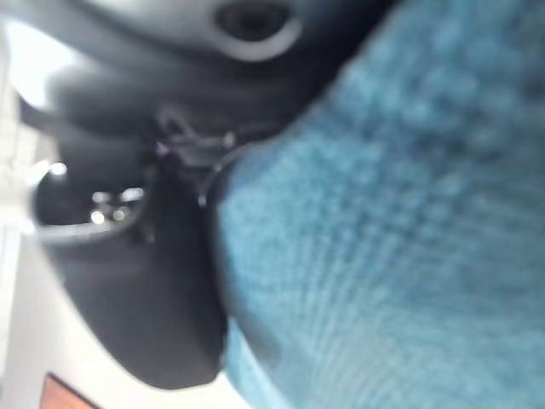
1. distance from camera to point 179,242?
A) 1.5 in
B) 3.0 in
B) 3.0 in
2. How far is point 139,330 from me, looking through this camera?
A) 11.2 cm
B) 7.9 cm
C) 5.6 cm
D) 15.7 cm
B) 7.9 cm
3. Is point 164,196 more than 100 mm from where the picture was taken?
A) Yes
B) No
B) No
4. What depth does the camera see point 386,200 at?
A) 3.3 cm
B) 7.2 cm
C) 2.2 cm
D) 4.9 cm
D) 4.9 cm
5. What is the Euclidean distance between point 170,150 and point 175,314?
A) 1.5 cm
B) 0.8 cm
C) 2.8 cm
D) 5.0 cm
D) 5.0 cm
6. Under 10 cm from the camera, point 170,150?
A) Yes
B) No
A) Yes
